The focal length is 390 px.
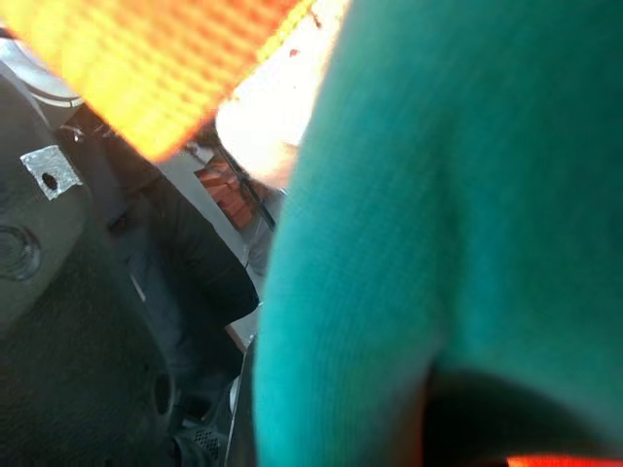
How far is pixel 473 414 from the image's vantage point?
62 millimetres

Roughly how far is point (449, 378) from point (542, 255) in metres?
0.024

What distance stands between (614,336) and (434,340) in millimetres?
23

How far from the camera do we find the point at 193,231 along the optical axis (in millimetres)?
817

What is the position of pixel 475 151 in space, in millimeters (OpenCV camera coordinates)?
(21, -10, 47)

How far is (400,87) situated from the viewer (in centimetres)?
4.5

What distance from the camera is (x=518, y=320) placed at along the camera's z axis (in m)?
0.053

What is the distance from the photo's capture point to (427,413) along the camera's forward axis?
6.3 centimetres

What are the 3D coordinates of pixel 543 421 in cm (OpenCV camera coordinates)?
(3.8, 3.0, 6.0)

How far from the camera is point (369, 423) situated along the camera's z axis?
0.182 feet

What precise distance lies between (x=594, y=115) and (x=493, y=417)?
48 mm

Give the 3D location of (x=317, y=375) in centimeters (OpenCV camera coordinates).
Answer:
(0.2, 2.0, 5.3)

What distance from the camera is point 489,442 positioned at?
2.53 inches

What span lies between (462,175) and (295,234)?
0.075 ft

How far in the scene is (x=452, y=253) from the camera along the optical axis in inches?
2.03

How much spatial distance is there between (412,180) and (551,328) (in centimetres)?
2.9

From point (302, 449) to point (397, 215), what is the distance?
0.035 meters

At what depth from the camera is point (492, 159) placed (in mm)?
47
